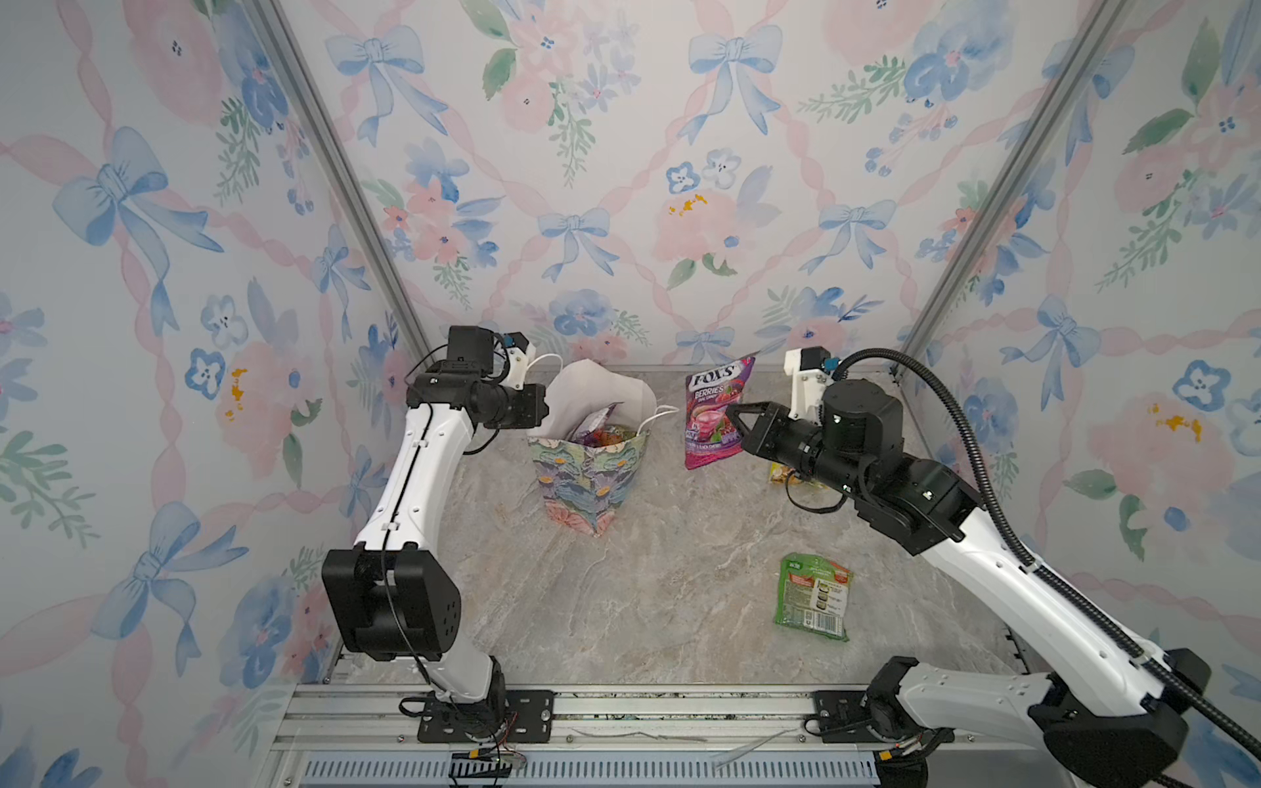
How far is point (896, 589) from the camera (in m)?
0.883
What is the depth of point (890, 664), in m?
0.695
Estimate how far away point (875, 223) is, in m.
0.981
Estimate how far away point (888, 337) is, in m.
1.203
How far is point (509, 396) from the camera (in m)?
0.708
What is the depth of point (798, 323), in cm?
117.2
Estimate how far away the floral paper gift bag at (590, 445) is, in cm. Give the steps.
Edges: (565, 523), (615, 367)
Physical span ≈ 31.8 cm
Span in pixels = √((615 − 565)² + (523 − 367)²) = 164 px
Focal length ≈ 490 px
Depth = focal length × physical span ÷ span in pixels = 490 × 31.8 ÷ 164 = 95.0 cm
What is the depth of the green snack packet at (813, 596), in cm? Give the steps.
Edges: (777, 593), (849, 599)
Physical span ≈ 12.7 cm
Span in pixels = √((849 − 777)² + (599 − 593)²) = 72 px
Depth = focal length × physical span ÷ span in pixels = 490 × 12.7 ÷ 72 = 86.4 cm
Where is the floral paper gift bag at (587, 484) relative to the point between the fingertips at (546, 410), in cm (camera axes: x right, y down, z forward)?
7.1, 12.4, -1.2
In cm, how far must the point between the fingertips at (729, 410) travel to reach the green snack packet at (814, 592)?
42.8
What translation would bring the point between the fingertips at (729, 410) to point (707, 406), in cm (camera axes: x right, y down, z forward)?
-2.4, -0.6, 3.7
